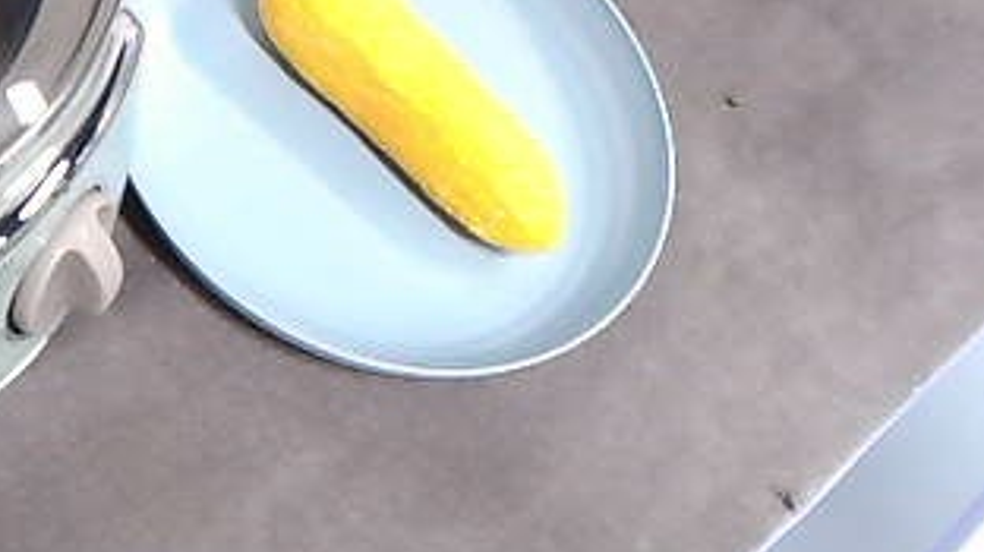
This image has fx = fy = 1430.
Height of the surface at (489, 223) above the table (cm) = 1.5
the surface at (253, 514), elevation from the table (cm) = 0.0
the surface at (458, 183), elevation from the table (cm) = 2.1
